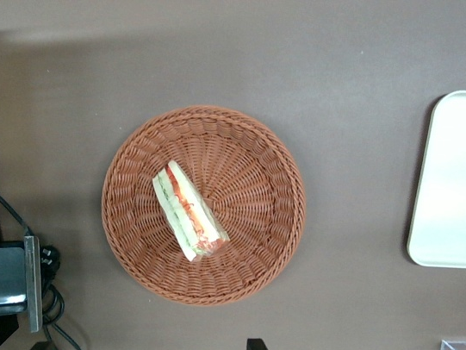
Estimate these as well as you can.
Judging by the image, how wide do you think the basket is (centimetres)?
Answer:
29.2 centimetres
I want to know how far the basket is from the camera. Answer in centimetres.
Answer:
51.0 centimetres
